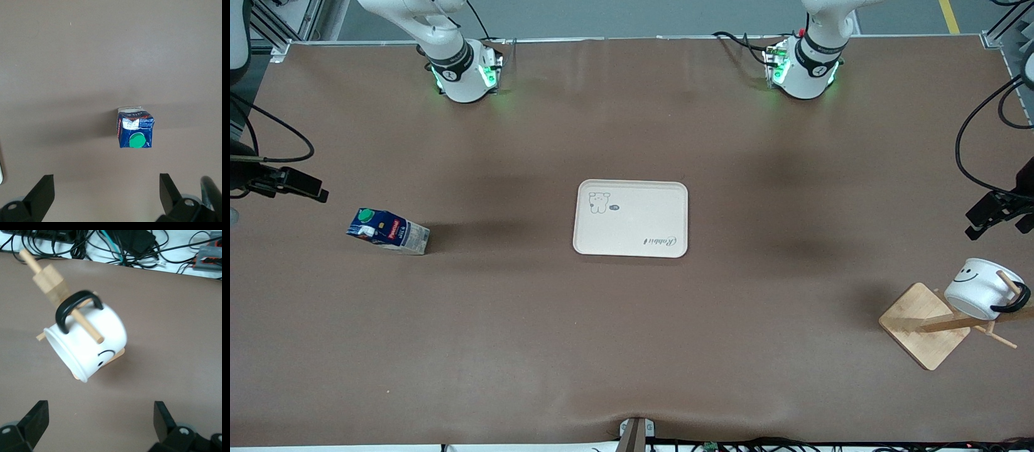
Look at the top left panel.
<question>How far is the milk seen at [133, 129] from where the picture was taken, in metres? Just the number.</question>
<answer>0.358</answer>
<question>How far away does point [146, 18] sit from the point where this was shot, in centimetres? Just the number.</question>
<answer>50.0</answer>
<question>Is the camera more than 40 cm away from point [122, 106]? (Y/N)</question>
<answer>Y</answer>
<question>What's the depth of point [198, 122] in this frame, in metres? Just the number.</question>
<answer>0.555</answer>
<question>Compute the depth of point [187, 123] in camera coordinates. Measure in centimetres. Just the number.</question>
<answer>55.7</answer>
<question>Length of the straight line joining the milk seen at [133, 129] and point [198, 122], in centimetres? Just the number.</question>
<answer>30.4</answer>
